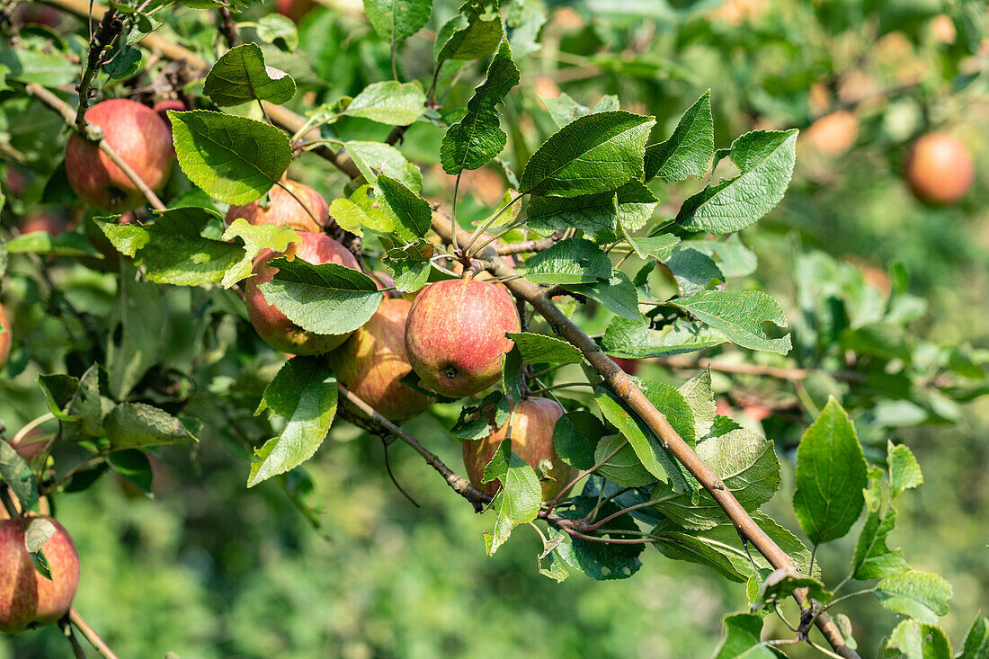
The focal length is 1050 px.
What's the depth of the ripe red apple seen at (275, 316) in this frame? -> Approximately 0.585 metres
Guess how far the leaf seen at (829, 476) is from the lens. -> Approximately 0.543 metres
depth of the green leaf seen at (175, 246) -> Approximately 0.597 metres
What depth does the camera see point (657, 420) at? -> Approximately 0.552 metres
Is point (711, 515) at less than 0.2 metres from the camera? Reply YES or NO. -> NO
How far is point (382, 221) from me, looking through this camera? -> Approximately 0.575 metres
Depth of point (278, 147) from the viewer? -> Approximately 0.581 metres
